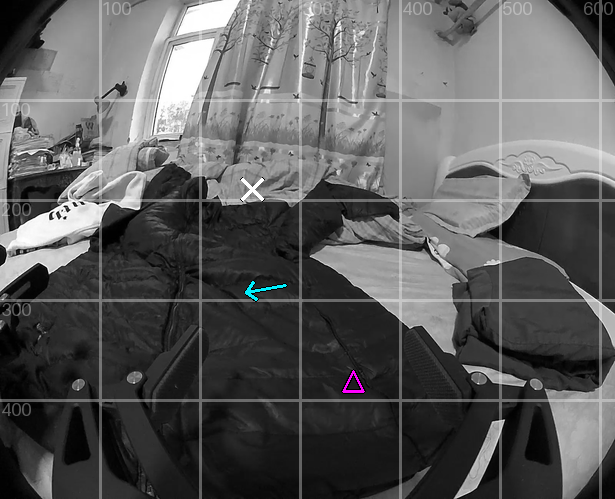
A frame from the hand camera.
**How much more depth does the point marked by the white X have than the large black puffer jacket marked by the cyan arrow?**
It's 19.2 inches deeper.

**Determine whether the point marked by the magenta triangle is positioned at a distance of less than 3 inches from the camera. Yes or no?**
No

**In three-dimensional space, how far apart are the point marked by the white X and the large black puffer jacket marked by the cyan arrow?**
~22.6 inches

